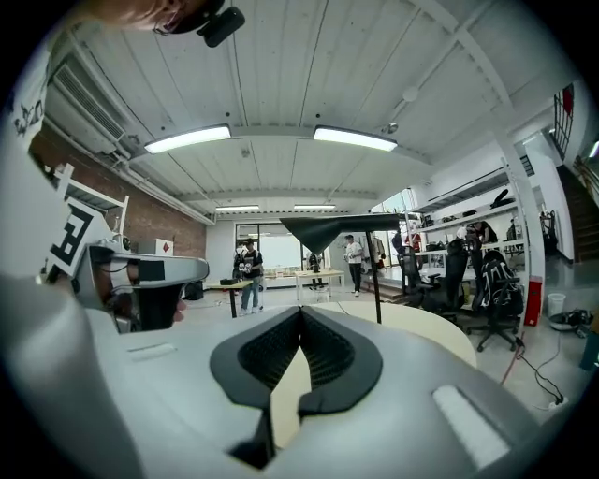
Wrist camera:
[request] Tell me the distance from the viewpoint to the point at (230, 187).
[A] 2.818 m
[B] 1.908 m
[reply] A
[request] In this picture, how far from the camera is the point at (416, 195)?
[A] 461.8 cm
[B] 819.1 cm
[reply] A
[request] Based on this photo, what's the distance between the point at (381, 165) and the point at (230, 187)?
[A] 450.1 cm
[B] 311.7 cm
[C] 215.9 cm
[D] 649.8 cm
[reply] B
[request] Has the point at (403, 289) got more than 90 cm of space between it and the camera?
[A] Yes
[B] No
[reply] A
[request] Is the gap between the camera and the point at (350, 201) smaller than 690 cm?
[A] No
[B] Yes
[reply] B
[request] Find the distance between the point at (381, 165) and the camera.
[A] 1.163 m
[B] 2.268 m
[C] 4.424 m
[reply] B
